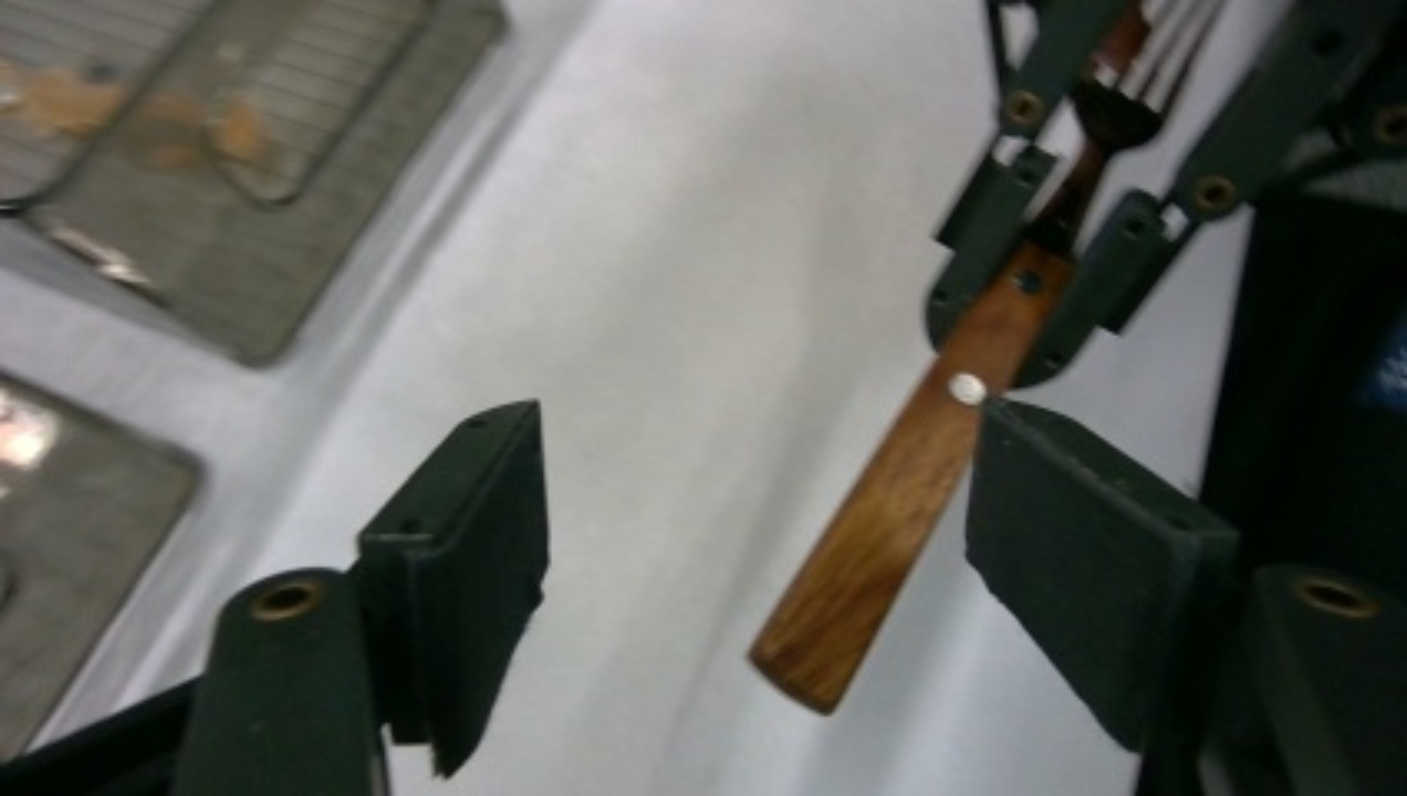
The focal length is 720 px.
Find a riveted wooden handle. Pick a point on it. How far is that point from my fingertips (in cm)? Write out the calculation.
Where the fingertips would meet: pixel (764, 446), depth ≈ 11.4 cm
Riveted wooden handle: pixel (827, 618), depth ≈ 10.1 cm
Ahead = object depth - fingertip depth = 10.1 - 11.4 = -1.3 cm
Right of the fingertips ≈ 0.8 cm
Down from the fingertips ≈ 2.3 cm
Total distance = √(ahead² + right² + down²) = √((-1.3)² + 0.8² + 2.3²) = 2.8 cm
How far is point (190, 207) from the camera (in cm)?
16.4
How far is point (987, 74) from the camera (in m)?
0.231
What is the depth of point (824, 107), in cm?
22.9
